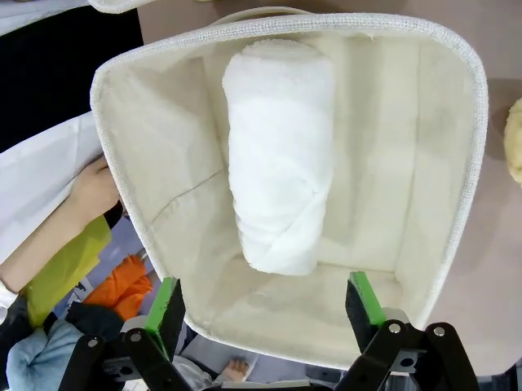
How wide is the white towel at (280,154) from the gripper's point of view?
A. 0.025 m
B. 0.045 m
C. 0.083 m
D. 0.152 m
C
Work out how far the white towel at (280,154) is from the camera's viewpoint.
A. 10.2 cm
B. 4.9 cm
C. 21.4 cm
C
